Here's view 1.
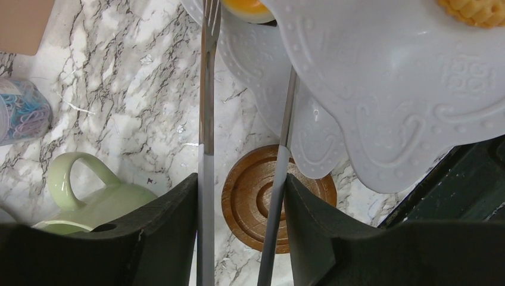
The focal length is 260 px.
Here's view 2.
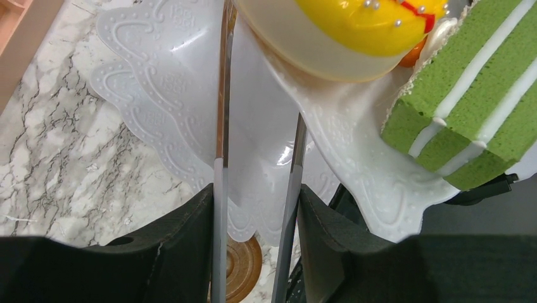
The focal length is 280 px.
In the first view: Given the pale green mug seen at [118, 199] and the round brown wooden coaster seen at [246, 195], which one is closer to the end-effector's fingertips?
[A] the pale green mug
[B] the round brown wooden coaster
[B]

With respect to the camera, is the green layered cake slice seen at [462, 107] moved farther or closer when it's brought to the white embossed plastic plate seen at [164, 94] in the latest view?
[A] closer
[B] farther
[B]

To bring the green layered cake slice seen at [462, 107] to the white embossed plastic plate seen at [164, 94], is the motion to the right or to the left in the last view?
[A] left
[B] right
[A]

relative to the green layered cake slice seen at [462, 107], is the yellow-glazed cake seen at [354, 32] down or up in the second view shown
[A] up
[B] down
[A]

